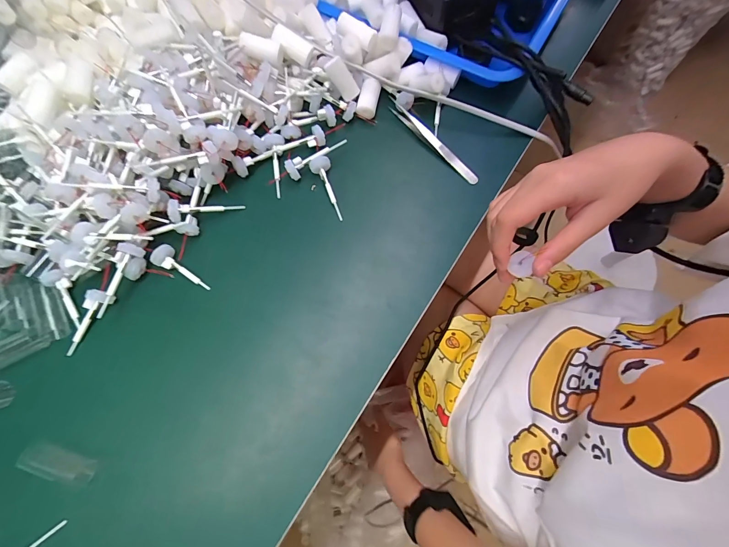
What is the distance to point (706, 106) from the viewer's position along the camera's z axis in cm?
138.0

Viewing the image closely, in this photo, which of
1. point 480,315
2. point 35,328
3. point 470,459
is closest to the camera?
point 35,328

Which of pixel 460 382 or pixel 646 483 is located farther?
pixel 460 382

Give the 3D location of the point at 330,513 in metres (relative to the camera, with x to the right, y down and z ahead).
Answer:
(-0.077, 0.550, 0.763)

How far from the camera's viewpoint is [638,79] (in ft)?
4.403

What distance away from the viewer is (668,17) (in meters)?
1.224

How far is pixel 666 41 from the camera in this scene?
1.277 meters

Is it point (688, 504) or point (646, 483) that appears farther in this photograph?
point (646, 483)

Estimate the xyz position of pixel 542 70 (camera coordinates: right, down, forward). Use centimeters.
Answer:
(17.9, -20.4, 33.5)

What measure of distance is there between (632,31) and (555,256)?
166.0 centimetres

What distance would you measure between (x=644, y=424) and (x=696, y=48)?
5.896ft

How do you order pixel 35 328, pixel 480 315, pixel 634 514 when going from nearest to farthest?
pixel 634 514
pixel 35 328
pixel 480 315

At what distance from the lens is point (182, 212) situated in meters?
0.315

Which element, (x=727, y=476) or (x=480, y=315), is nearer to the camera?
(x=727, y=476)

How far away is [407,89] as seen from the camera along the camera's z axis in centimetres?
35.4

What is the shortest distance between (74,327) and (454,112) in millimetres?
432

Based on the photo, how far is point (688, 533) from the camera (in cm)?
17.7

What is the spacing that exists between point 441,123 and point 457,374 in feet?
1.034

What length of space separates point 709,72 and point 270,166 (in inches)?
74.73

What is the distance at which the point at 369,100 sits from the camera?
14.21 inches

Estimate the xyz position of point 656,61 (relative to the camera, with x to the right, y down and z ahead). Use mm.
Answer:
(1153, -837, 1315)

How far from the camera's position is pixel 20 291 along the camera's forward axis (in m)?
0.304

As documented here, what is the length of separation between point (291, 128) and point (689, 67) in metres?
1.802
